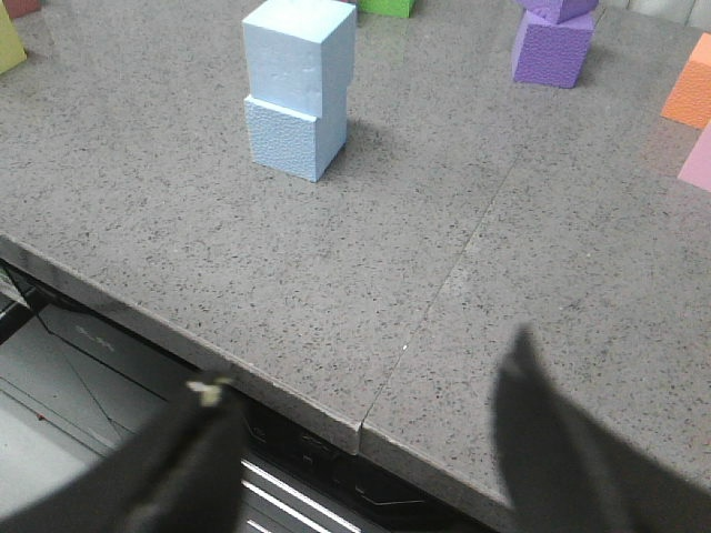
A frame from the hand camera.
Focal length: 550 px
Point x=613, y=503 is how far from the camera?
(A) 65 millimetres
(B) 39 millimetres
A
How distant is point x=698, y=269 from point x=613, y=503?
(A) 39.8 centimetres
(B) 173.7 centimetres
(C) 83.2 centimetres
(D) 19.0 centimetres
A
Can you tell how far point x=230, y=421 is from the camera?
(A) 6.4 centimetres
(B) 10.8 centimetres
B
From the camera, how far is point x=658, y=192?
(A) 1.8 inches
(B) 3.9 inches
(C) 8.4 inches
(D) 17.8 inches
D
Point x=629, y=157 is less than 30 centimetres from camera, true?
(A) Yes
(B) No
B
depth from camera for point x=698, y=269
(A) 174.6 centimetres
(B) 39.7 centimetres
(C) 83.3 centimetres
B
